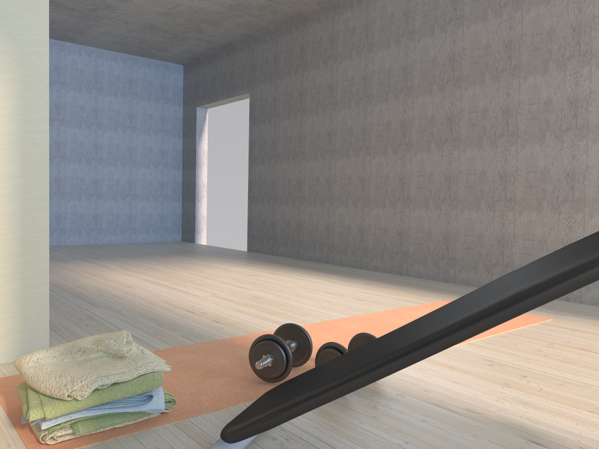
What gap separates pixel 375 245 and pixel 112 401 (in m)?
3.79

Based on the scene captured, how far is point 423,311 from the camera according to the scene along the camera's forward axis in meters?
3.20

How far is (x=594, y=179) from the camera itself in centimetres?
349

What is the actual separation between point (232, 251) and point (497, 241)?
144 inches

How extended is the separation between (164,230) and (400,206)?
447 cm

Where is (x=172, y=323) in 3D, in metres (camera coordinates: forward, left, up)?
(2.77, 0.68, -0.53)

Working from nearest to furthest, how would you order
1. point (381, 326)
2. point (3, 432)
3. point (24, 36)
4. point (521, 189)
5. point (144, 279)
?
point (3, 432) → point (24, 36) → point (381, 326) → point (521, 189) → point (144, 279)

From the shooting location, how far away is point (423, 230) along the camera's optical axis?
4594 millimetres

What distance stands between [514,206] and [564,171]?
0.44 m

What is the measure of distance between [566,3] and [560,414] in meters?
3.09

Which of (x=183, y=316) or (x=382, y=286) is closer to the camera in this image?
(x=183, y=316)

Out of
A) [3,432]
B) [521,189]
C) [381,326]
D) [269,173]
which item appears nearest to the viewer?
[3,432]

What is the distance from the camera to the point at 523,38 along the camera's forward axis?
386 cm

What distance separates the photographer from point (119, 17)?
238 inches

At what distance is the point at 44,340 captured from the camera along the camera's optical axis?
2145mm

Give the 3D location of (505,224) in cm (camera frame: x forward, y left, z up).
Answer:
(399, -158, 0)

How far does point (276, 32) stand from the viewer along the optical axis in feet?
20.5

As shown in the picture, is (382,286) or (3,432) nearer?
(3,432)

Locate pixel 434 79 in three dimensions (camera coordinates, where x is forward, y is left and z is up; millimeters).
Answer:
(4477, -1169, 1250)

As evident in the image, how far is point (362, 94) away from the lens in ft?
16.9

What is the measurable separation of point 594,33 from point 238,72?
176 inches

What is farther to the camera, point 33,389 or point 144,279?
point 144,279

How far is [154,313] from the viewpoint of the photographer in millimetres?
2995
